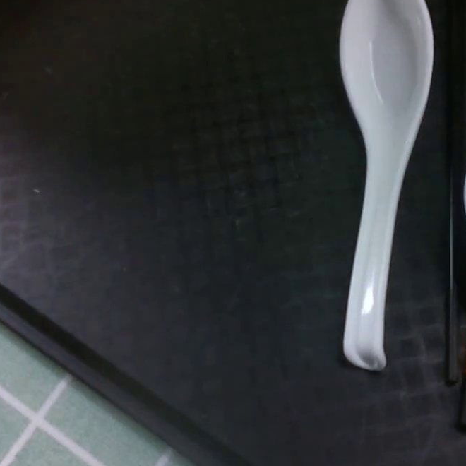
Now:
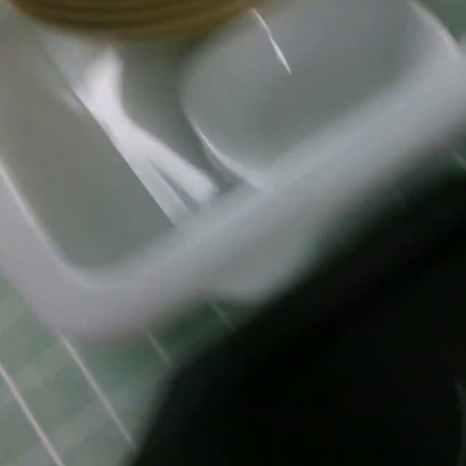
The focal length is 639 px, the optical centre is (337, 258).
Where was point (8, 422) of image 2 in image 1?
out of view
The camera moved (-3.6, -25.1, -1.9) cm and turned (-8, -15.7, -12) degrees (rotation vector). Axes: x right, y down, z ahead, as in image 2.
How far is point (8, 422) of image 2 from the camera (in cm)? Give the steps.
Match in image 1: out of view, so can't triangulate
Depth by eye ≈ 38.5 cm
